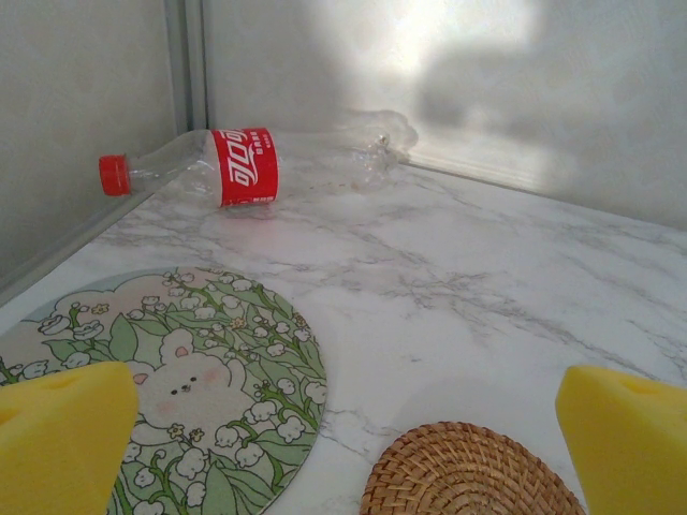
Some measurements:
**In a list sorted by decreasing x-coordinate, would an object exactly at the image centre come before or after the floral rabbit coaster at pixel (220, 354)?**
Before

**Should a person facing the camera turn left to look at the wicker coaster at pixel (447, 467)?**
Yes

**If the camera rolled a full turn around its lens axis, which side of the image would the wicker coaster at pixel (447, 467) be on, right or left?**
Right

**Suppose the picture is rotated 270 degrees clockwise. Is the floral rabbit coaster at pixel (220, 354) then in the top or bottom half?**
Bottom

